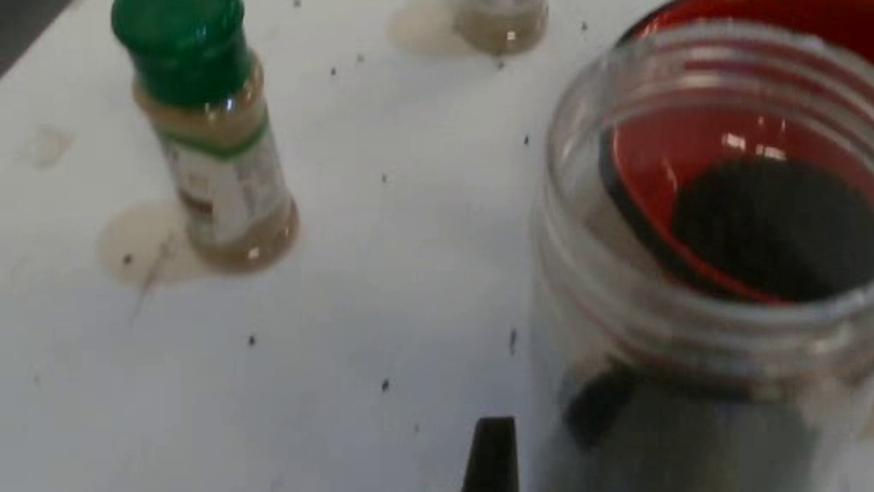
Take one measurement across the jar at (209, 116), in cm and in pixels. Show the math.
Physical span ≈ 3.3 cm
Endpoints: (156, 133), (264, 100)
Apparent span = √((264 - 156)² + (133 - 100)²) = 113 px
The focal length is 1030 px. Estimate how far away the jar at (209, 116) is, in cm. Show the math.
Distance from the camera = focal length × physical span / apparent span = 1030 × 3.3 / 113 = 30.1 cm
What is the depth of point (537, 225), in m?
0.361
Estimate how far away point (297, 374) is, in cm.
33.9
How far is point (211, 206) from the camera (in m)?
0.335
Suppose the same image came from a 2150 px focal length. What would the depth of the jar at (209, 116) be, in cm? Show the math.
Distance from the camera = focal length × physical span / apparent span = 2150 × 3.3 / 113 = 62.8 cm
